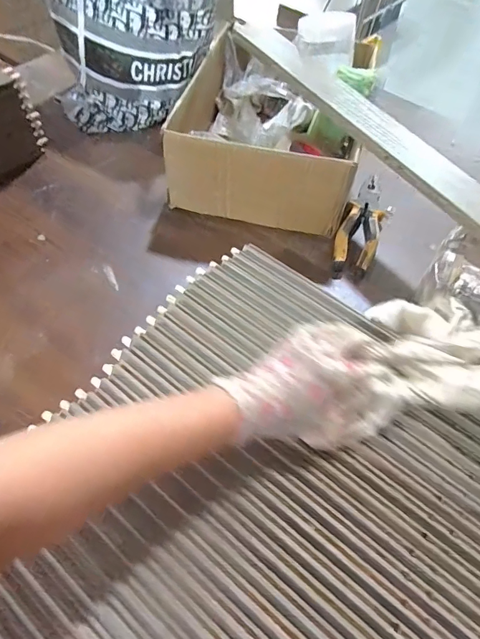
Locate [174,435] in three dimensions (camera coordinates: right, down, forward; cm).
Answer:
(-4.9, 8.6, 31.5)

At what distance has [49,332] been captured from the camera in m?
0.50

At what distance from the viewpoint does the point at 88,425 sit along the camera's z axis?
285 millimetres

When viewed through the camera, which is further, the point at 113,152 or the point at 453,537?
the point at 113,152

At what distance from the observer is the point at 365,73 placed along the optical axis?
22.85 inches

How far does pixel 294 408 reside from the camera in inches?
14.34

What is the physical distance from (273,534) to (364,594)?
0.267ft

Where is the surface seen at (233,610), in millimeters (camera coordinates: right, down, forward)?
(-5, 225, 329)

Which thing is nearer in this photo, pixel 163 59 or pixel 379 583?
pixel 379 583

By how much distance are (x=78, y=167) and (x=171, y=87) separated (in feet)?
0.64

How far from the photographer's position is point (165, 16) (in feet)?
1.91

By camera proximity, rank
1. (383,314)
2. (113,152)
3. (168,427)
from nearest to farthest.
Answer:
(168,427), (383,314), (113,152)

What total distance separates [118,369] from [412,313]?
12.30 inches

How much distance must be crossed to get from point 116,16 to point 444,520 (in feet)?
2.35

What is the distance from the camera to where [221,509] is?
0.36m

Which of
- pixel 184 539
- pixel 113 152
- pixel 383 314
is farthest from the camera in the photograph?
pixel 113 152

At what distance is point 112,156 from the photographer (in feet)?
2.22

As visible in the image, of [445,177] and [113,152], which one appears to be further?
[113,152]

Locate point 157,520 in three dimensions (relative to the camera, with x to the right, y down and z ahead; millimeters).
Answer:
(-68, 165, 348)

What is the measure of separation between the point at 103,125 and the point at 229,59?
0.759ft

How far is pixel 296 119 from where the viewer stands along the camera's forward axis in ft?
2.09

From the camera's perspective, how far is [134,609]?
1.059 feet

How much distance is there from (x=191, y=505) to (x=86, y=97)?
0.64 metres
